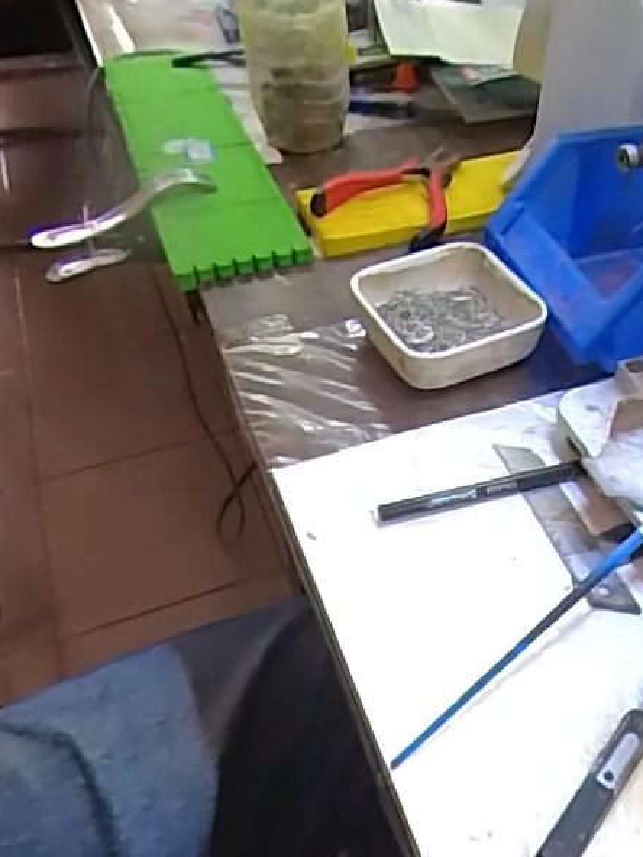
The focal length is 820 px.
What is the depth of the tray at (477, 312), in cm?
42.8
